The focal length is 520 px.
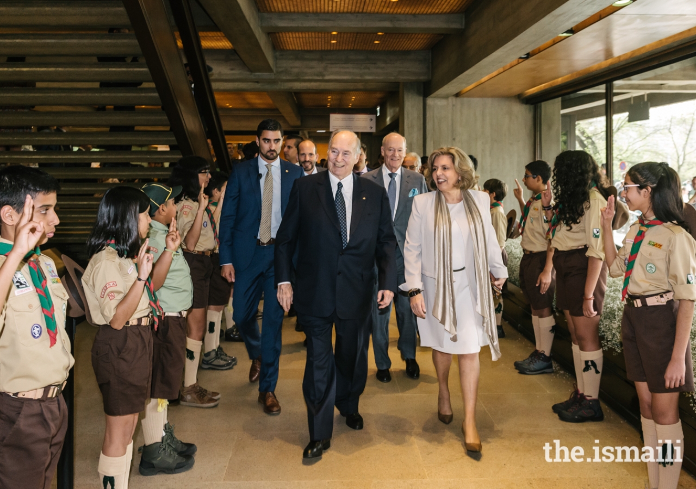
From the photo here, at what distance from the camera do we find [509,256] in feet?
23.9

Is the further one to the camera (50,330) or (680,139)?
(680,139)

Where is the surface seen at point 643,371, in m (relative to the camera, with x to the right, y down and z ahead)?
(1.45, 0.62, 2.54)

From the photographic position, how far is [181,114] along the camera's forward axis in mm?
4438

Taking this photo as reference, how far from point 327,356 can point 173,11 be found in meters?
3.86

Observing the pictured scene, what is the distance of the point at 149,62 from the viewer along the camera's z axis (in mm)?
4066

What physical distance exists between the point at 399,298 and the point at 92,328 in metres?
3.82

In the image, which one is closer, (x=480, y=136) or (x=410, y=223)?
(x=410, y=223)

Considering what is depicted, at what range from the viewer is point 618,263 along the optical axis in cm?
277

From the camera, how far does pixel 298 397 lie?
397cm

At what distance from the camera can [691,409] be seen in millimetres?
2873

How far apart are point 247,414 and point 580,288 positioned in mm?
2477

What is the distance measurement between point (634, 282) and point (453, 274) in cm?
96

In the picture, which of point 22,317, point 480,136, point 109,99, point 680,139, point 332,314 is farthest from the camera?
point 480,136

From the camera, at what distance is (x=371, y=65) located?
34.6 feet

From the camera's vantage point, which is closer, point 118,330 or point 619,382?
point 118,330

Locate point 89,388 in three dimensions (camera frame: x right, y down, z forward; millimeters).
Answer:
(-2028, 1135, 4086)

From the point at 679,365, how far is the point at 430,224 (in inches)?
57.7

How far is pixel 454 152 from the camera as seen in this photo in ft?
10.3

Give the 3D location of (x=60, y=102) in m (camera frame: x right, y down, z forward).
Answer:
(-2.48, -1.22, 4.48)

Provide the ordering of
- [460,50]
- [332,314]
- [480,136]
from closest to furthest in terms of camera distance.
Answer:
[332,314] → [460,50] → [480,136]

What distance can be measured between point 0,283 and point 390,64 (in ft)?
32.6

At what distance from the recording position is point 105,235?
2.23 metres
